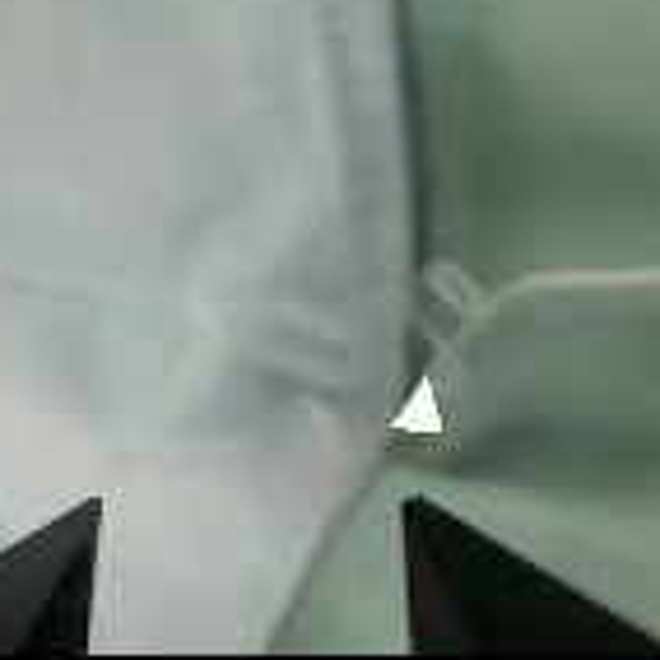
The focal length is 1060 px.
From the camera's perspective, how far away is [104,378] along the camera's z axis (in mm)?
192

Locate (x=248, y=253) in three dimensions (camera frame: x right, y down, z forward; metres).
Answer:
(-0.012, -0.011, 0.158)

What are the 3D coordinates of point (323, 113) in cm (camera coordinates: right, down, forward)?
(-0.1, -2.8, 13.8)

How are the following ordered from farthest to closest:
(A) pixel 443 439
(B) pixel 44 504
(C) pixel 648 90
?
(B) pixel 44 504 → (A) pixel 443 439 → (C) pixel 648 90

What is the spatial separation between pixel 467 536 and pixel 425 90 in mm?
78

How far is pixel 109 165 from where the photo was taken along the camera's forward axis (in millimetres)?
162

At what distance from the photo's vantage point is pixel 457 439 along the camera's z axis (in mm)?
159

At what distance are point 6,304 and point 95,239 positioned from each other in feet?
0.102

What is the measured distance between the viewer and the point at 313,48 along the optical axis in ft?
0.440

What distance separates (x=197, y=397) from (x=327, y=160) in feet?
0.181

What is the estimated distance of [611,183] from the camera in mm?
126

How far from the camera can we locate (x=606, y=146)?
0.406 feet

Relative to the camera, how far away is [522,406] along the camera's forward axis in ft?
0.493

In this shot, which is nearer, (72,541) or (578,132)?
(578,132)

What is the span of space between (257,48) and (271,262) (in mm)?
32

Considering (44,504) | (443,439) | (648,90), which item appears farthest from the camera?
(44,504)

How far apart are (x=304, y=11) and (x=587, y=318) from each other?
0.052m

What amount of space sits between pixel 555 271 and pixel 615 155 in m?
0.018

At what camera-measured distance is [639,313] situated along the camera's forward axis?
5.28 inches

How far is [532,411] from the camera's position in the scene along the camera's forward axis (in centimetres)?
15.0

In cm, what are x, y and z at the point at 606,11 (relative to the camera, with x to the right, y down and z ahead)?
(2.9, -3.4, 11.6)

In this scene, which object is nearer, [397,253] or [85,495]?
[397,253]
